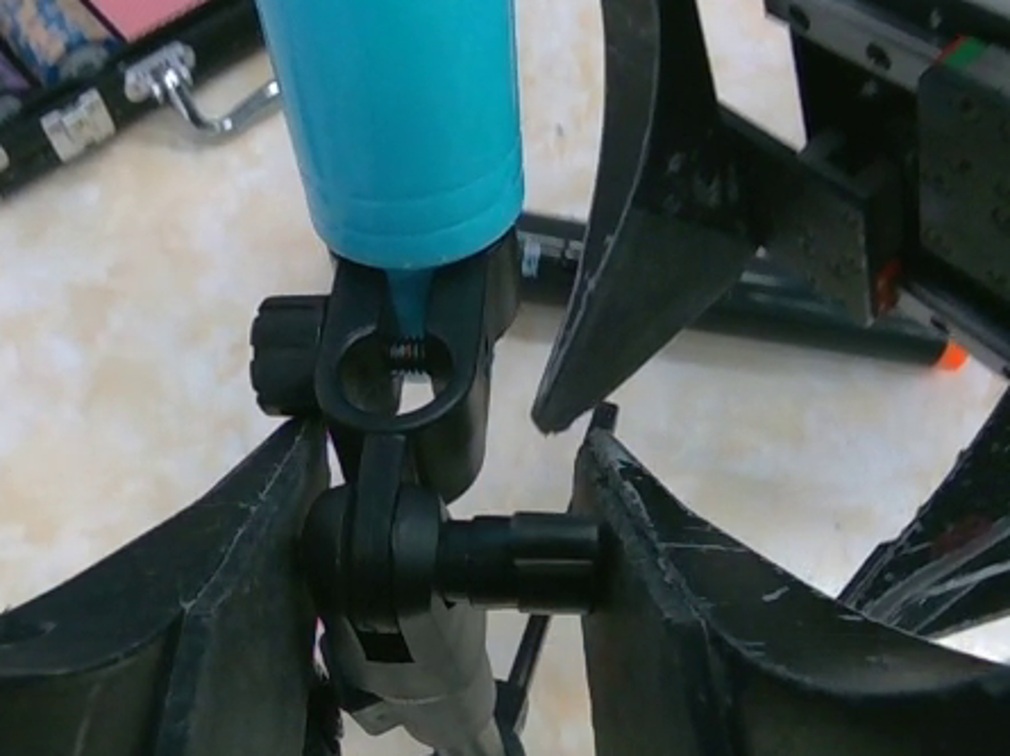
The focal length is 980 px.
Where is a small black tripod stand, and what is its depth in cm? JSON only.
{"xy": [411, 570], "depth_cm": 11.5}
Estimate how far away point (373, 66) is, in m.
0.12
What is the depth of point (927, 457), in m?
0.37
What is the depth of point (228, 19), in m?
0.45
